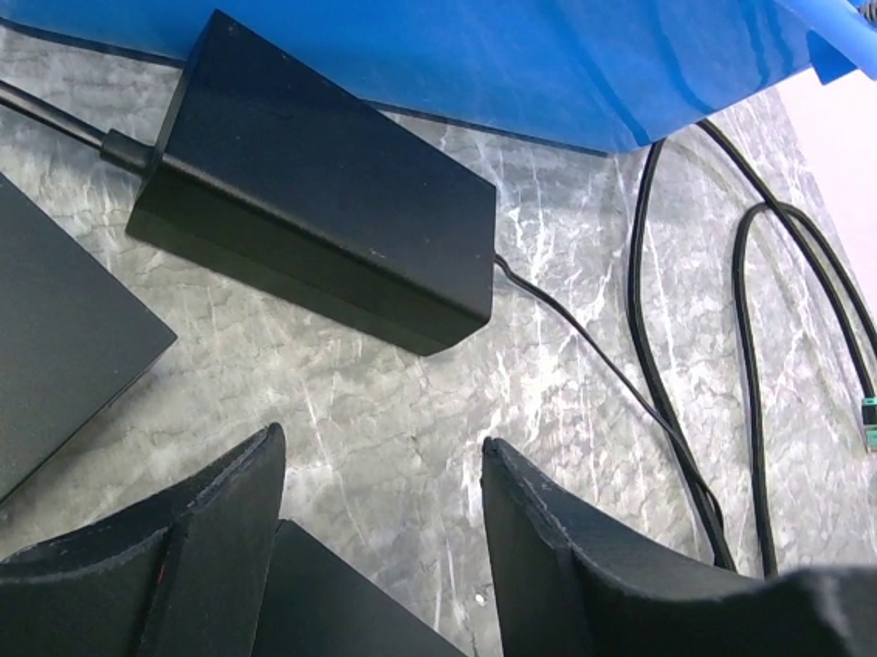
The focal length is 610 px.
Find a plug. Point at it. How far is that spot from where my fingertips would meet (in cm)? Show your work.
Where the fingertips would meet: pixel (382, 448), depth ≈ 14.9 cm
Plug: pixel (282, 185), depth ≈ 15.8 cm
Ahead = object depth − fingertip depth = 15.8 − 14.9 = 0.9 cm
Right of the fingertips ≈ -2.6 cm
Down from the fingertips ≈ -6.7 cm
Distance = √(ahead² + right² + down²) = √(0.9² + (-2.6)² + (-6.7)²) = 7.2 cm
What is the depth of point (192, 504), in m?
0.096
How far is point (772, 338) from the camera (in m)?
0.417
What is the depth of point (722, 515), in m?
0.309
